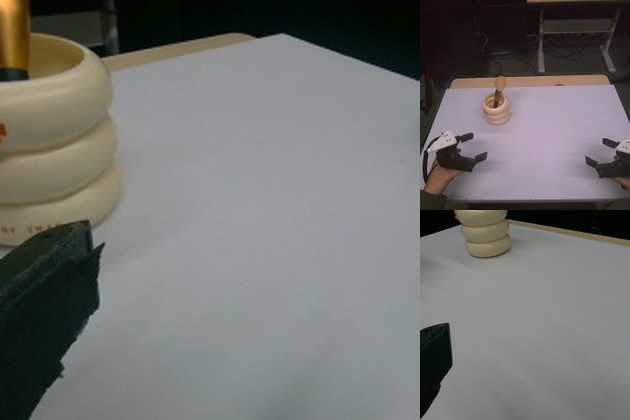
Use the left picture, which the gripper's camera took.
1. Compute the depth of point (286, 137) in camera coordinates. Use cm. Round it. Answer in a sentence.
From where the picture was taken, point (286, 137) is about 37 centimeters away.
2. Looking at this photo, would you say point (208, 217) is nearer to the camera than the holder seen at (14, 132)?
Nope.
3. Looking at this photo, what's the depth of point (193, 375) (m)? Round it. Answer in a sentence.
The range from the camera to point (193, 375) is 0.19 meters.
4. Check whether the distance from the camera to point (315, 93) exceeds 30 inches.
Nope.
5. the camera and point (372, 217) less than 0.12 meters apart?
Nope.
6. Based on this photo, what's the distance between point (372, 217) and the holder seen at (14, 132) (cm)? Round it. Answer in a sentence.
The Euclidean distance from point (372, 217) to the holder seen at (14, 132) measures 24 centimeters.
